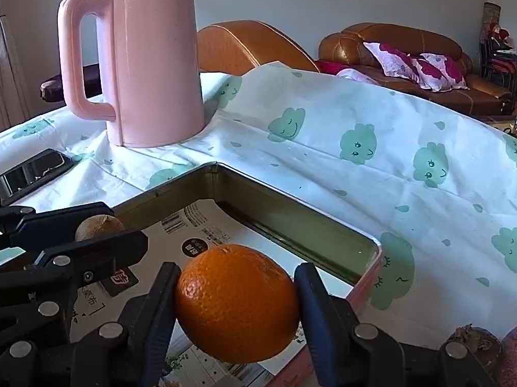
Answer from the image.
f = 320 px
Along the camera's viewing axis, the counter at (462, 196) is 27.7 cm out.
The round orange citrus fruit is roughly 4.2 cm across.
The counter and the round orange citrus fruit at (237, 303) sit about 30.9 cm from each other.
Seen from the camera, the round orange citrus fruit lies at a depth of 9.2 cm.
